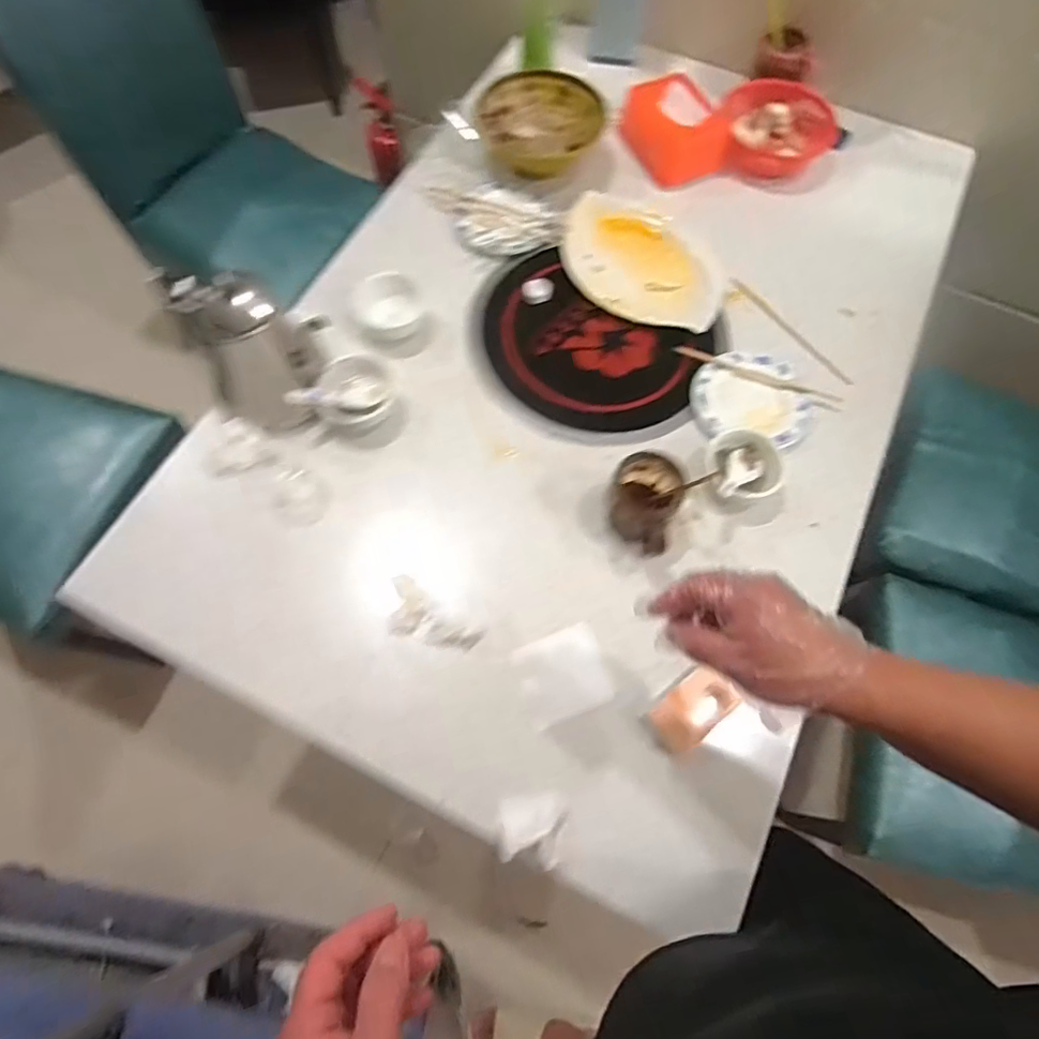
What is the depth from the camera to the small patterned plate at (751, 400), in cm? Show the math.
Edge pixels: (689, 403), (813, 403)
Real span across the line of sight ≈ 16.9 cm
Span in the image = 813 − 689 = 124 px
Focal length ≈ 620 px
Depth = focal length × real span ÷ span in the image = 620 × 16.9 ÷ 124 = 84.5 cm
